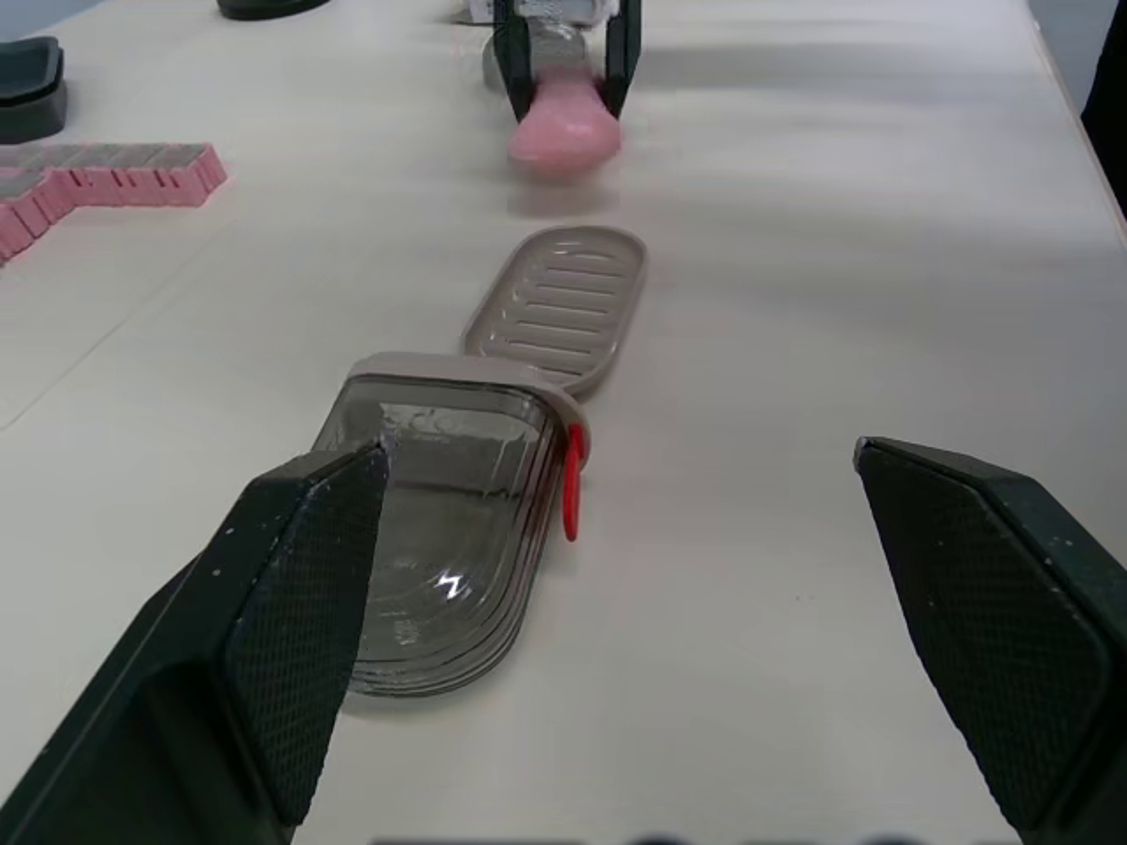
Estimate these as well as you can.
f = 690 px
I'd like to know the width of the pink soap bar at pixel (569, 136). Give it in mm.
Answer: Approximately 46 millimeters.
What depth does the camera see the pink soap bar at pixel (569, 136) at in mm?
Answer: Approximately 315 millimeters.
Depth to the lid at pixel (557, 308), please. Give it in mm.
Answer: Approximately 279 millimeters.
